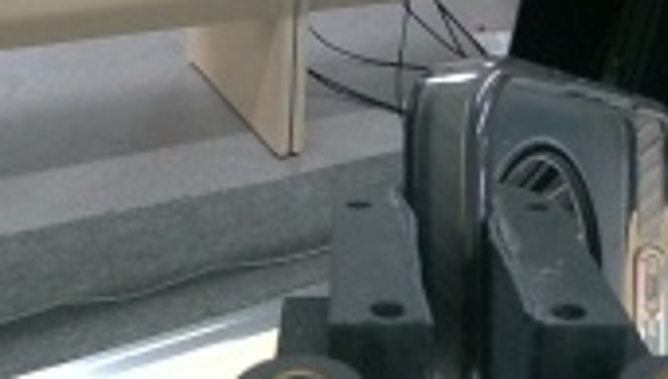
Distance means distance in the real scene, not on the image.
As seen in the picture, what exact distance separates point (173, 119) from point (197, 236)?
0.474 meters

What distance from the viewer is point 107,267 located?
152.4 centimetres

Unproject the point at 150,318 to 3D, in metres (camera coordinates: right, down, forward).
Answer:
(-0.303, 0.214, 1.420)

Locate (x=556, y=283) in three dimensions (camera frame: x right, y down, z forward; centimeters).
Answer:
(2.2, 0.9, 8.4)

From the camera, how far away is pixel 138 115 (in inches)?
78.60

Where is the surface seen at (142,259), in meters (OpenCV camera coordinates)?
(-0.343, 0.127, 1.542)

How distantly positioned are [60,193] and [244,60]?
488 millimetres

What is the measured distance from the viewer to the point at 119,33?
155.8cm

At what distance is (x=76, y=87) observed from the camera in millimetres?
2093

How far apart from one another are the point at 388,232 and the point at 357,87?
208.4 cm

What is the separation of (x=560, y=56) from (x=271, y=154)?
2.204 feet

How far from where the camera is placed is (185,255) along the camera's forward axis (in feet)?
5.125

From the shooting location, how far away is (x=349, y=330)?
0.260 feet

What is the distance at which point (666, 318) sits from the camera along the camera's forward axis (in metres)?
0.144

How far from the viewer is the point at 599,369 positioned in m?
0.078

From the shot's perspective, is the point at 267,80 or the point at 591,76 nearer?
the point at 591,76

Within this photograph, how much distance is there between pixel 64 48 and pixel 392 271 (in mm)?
2331

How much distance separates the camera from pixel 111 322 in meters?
1.404

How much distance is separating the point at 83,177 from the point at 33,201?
119mm
